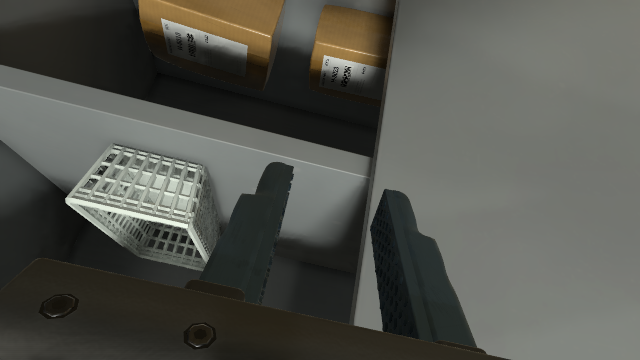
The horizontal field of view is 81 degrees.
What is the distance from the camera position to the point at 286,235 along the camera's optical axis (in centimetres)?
59.2

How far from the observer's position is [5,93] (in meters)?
0.35

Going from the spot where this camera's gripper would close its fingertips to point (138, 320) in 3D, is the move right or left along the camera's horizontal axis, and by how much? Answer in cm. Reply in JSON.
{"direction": "left", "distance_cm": 3.3}

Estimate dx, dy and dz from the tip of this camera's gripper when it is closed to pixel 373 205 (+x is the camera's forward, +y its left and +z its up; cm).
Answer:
(16.6, -4.0, -1.4)

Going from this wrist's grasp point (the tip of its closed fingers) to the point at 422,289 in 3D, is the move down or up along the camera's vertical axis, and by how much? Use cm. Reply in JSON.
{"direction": "down", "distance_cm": 2.1}

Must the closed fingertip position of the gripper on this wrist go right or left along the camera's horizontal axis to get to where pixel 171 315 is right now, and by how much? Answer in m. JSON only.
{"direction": "left", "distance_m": 0.028}

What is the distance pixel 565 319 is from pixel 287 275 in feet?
1.63

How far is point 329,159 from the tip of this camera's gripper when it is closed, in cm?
21.3

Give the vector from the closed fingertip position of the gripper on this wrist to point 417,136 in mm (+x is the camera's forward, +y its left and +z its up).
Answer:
(203, -87, 49)

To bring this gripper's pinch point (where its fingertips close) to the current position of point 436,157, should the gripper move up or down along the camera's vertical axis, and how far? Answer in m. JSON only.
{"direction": "up", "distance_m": 0.028}

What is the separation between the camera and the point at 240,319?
60 mm

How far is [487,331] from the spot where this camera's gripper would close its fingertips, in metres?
0.22

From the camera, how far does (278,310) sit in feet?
0.21

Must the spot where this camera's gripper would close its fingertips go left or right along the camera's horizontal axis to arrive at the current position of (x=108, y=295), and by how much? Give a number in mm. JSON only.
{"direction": "left", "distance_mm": 38}

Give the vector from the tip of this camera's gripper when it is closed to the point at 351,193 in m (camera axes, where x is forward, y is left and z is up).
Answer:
(0.250, -0.028, -0.007)

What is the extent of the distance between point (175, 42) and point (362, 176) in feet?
1.35

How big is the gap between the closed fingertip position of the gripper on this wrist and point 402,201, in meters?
0.03

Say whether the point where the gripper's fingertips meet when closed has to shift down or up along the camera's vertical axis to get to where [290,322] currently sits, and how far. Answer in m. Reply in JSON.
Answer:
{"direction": "down", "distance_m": 0.016}

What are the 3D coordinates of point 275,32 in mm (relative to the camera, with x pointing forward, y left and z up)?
(568, 67, 224)

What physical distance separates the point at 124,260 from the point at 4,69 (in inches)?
16.69
